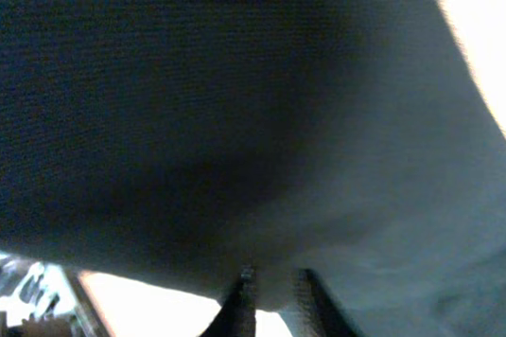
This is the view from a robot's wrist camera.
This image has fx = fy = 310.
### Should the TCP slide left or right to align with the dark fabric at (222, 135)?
left

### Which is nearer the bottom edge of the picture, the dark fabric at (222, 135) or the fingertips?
the fingertips

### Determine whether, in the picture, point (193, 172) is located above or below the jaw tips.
above

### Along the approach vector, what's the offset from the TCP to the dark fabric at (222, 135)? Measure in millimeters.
approximately 38 millimeters

